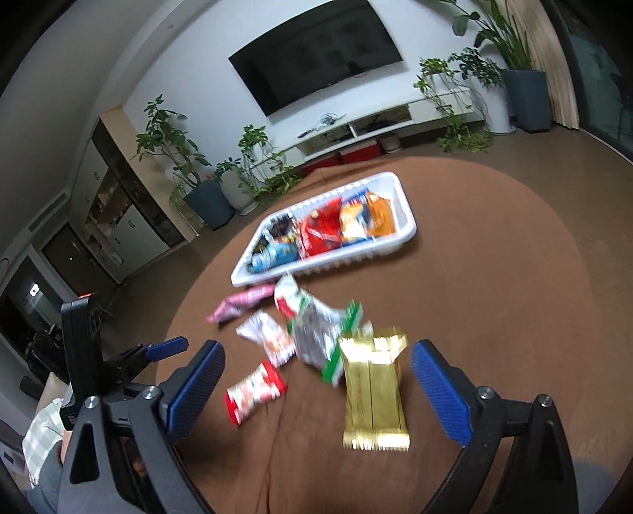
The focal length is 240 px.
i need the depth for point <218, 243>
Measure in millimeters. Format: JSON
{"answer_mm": 2258}
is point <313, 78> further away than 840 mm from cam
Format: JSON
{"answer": true}
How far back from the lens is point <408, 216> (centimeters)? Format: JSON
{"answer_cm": 27.0}
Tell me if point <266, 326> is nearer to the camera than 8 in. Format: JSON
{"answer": false}
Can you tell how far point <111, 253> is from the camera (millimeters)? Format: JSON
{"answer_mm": 3541}
